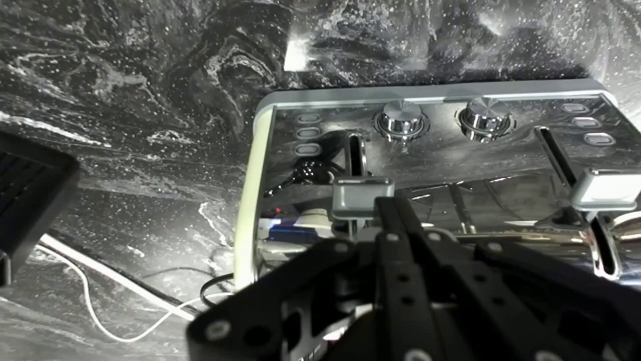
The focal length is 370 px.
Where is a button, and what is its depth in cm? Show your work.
Location: (602, 139)
Endpoints: (584, 139), (614, 139)
Apparent size = 614 - 584 = 30 px
Actual size ≈ 1.8 cm
Depth = focal length × actual size / apparent size = 370 × 1.8 / 30 = 22.2 cm
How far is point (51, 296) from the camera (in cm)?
52.2
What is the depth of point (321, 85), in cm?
29.2
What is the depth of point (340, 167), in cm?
22.8
